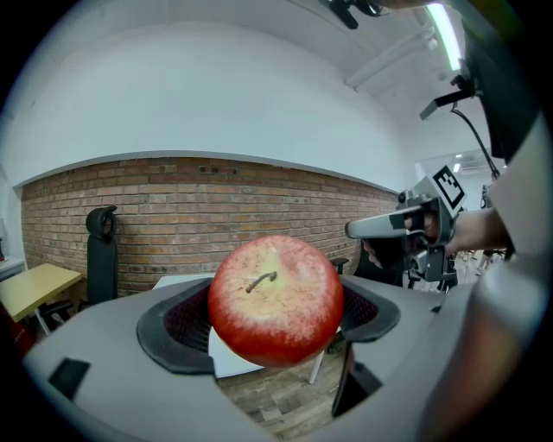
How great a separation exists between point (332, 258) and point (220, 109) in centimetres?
137.6

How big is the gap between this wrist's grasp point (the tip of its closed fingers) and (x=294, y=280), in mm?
56

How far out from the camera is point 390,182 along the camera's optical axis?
57.18 inches

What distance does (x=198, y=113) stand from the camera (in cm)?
50.2

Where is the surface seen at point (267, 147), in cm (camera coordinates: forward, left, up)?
(67.7, 5.2, 40.9)

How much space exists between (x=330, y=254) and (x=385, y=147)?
1772 mm

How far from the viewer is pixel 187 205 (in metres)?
0.63

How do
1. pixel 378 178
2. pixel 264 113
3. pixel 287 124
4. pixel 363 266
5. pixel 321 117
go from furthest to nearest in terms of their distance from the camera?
pixel 378 178 → pixel 363 266 → pixel 321 117 → pixel 287 124 → pixel 264 113

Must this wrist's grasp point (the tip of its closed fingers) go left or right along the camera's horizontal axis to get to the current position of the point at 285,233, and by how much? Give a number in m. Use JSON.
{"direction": "right", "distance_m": 0.053}

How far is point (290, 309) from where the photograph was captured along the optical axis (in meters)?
0.05

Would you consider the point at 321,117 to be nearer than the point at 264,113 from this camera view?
No

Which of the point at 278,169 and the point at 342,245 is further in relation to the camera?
the point at 342,245

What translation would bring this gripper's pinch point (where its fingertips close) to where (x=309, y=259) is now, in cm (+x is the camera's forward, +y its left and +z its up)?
(-4.3, -1.0, 3.2)

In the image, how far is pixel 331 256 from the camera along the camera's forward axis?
3.635ft

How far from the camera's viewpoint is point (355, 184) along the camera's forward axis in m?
1.26

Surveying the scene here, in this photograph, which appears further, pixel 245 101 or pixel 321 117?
pixel 321 117

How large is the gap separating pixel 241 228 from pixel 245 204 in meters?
0.15

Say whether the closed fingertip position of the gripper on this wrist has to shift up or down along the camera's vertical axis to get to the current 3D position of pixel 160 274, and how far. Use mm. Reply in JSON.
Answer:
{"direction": "down", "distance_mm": 259}

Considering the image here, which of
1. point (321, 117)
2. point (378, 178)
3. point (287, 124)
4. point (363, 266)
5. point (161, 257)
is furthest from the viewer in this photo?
point (378, 178)

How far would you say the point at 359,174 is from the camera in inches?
42.46

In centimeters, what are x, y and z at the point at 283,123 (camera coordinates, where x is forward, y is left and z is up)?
(71.3, -4.5, 61.2)

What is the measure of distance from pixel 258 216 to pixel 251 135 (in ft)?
1.55

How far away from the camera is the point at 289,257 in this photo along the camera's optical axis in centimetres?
6.7

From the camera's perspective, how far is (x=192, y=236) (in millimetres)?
645

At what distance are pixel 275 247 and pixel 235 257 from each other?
23 millimetres

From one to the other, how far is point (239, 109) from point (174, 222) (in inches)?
28.61

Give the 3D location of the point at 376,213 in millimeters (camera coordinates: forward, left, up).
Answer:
(1504, -1335, 80)
